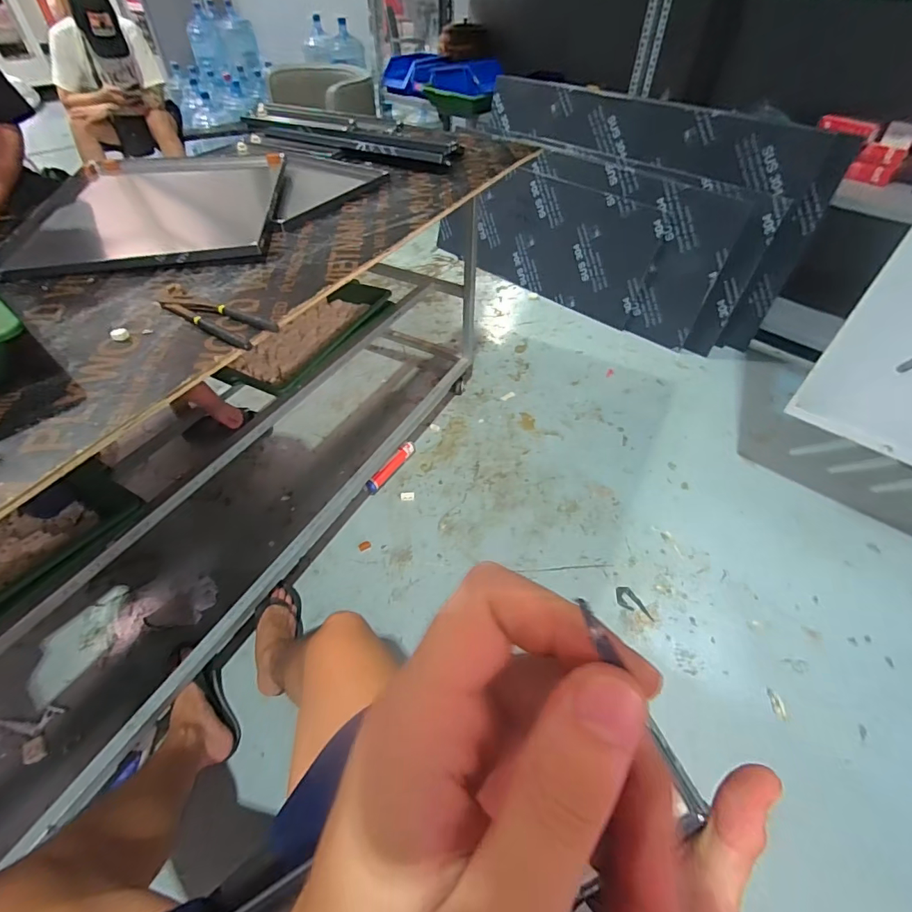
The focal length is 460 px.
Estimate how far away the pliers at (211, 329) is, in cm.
69.8
